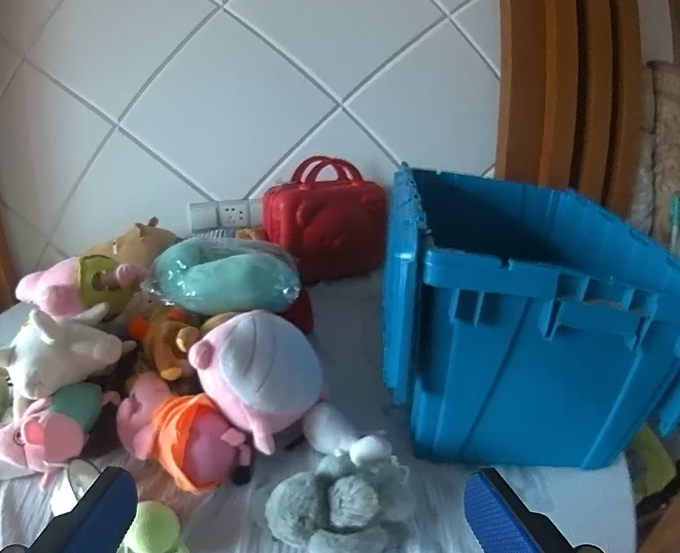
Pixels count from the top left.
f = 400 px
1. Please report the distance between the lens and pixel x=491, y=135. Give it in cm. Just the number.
105.5
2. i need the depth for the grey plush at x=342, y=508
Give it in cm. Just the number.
33.7
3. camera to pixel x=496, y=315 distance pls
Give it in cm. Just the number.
35.8
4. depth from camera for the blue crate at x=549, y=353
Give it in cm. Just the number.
36.8
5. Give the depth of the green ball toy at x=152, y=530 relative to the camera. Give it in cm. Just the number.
31.1
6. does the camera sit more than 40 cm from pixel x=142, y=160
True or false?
true
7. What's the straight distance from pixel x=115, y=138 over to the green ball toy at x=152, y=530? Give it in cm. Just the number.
97.1
